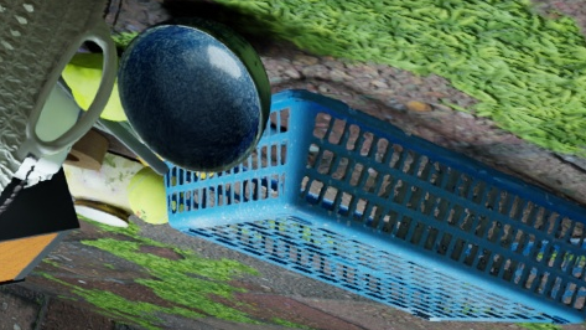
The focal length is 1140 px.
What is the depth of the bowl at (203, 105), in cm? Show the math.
Endpoints: (119, 96), (271, 96)
True size ≈ 10.8 cm
Size in the image = 271 − 119 = 152 px
Distance = focal length × true size / size in the image = 1140 × 10.8 / 152 = 81.0 cm
